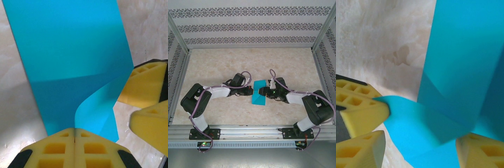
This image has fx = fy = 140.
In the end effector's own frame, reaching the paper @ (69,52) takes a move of 0.01 m to the left, 0.04 m up and 0.06 m forward.
